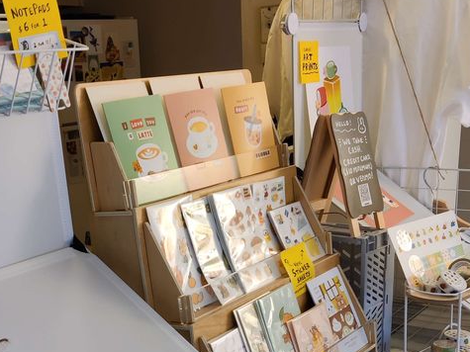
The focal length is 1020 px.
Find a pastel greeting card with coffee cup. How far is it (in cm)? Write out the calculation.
Location: (141, 135)
Edge pixels: (126, 98), (181, 190)
Size in the image = √((181 − 126)² + (190 − 98)²) = 107 px
Physical size ≈ 15.0 cm
Depth = focal length × physical size / size in the image = 1020 × 15.0 / 107 = 143.0 cm
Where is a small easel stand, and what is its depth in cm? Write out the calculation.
Location: (342, 171)
Edge pixels: (330, 115), (357, 237)
Size in the image = √((357 − 330)² + (237 − 115)²) = 125 px
Physical size ≈ 20.9 cm
Depth = focal length × physical size / size in the image = 1020 × 20.9 / 125 = 170.5 cm
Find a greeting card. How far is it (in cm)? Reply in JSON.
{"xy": [278, 329], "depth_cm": 148.0}
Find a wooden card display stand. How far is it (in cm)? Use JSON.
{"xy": [146, 255], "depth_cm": 138.4}
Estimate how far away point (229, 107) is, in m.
1.557
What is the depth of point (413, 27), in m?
2.074
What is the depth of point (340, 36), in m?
1.998
